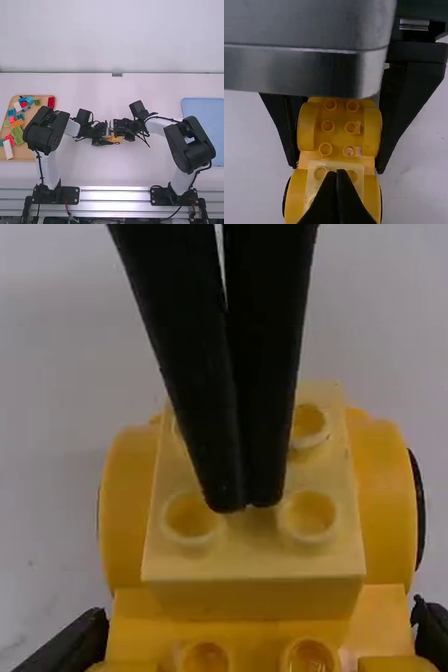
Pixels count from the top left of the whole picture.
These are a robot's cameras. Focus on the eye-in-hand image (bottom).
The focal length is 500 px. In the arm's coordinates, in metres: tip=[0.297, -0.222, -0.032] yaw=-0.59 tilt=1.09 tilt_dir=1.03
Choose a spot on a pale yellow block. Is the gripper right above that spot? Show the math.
Pale yellow block: at (253, 557)
Spot straight below the gripper: (264, 634)
Error right in the picture ≈ 0.001 m
Error up in the picture ≈ 0.003 m
Picture right, in the arm's axes = (cos(yaw), sin(yaw)) = (cos(-0.59), sin(-0.59)) = (0.831, -0.556)
Picture up, in the arm's axes = (-sin(yaw), cos(yaw)) = (0.556, 0.831)
Move = error right · picture right + error up · picture up = 0.001 · (0.831, -0.556) + 0.003 · (0.556, 0.831) = (0.002, 0.002) m
Target = tip + move = (0.297, -0.222) + (0.002, 0.002) = (0.299, -0.220) m
Length of the move = √(0.002² + 0.002²) = 0.003 m
Lined up (within 0.02 m)? 0.003 < 0.02, so yes
